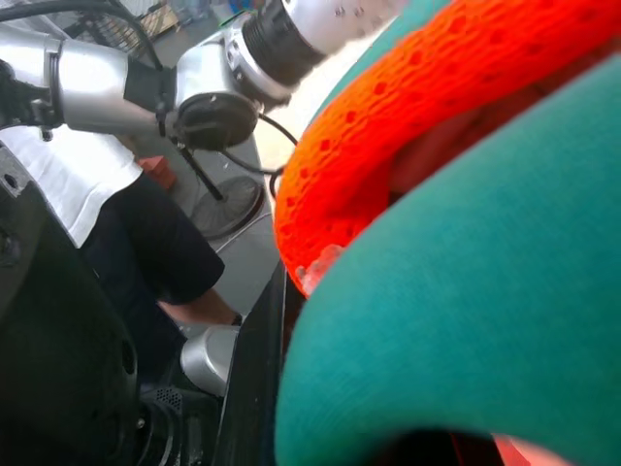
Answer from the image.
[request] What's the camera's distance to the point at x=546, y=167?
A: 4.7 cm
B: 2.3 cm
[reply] A: 4.7 cm
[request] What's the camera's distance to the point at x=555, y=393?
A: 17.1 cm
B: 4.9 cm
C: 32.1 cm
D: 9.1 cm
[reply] B: 4.9 cm
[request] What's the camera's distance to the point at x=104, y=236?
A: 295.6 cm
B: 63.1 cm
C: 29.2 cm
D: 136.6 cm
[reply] B: 63.1 cm
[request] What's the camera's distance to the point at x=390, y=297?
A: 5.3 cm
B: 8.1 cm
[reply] A: 5.3 cm
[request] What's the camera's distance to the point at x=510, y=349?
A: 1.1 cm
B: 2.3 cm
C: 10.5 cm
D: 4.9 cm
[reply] D: 4.9 cm
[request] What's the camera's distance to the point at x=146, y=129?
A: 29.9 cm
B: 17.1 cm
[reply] A: 29.9 cm
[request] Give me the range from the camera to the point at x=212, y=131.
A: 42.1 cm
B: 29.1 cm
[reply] B: 29.1 cm
